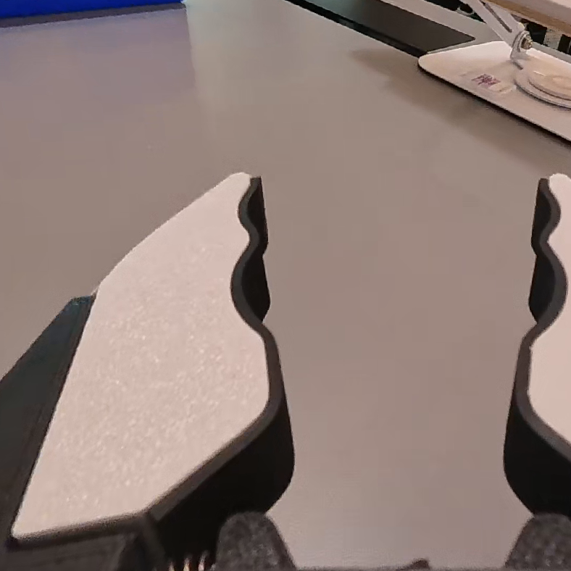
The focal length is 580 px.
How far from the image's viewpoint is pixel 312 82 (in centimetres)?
44.0

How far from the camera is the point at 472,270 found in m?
0.278

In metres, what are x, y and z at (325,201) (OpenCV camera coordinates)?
(0.024, -0.047, 0.315)

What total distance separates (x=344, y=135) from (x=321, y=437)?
0.226 meters

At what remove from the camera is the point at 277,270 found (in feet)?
0.893

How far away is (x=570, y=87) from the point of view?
17.75 inches

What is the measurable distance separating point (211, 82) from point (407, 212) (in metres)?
0.192

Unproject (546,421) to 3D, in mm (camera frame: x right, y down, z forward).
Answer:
(32, 16, 69)

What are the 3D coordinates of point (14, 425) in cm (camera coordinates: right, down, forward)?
(-3.1, 1.6, 8.1)

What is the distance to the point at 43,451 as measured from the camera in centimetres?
7.8

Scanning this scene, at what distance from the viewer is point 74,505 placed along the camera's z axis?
71 mm

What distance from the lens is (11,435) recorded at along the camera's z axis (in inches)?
3.15

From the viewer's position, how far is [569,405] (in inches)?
2.75

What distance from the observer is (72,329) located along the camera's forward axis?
93 mm
